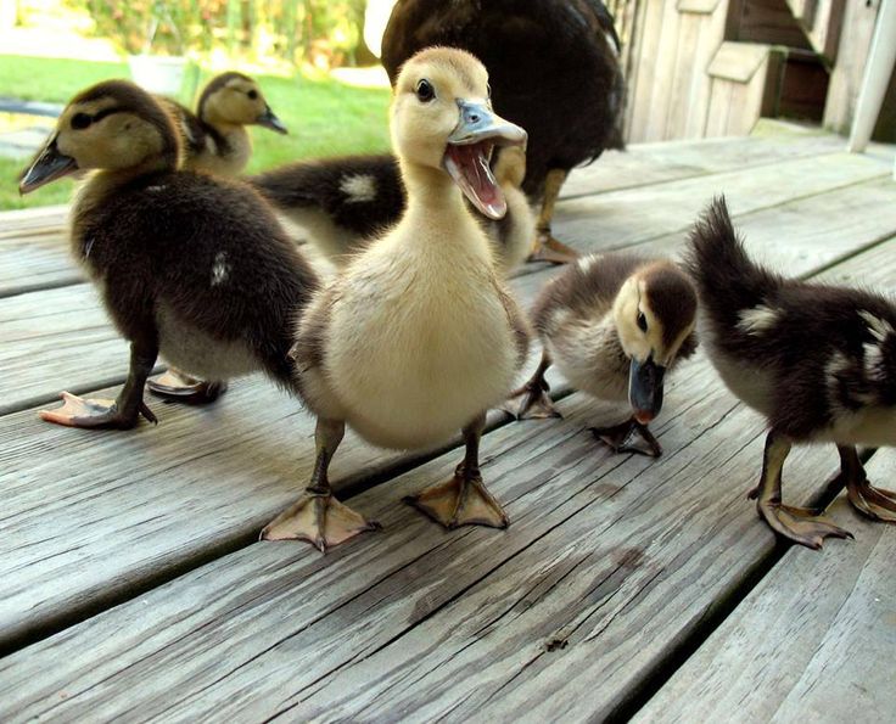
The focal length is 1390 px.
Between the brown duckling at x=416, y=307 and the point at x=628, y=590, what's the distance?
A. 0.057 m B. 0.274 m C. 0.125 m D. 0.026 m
C
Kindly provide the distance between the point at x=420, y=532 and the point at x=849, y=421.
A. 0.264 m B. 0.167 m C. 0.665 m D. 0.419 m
B
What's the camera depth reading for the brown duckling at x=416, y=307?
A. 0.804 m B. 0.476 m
B
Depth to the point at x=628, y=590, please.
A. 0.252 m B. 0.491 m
B
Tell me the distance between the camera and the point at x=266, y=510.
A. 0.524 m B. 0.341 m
A
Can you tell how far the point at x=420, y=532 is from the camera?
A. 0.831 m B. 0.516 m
B
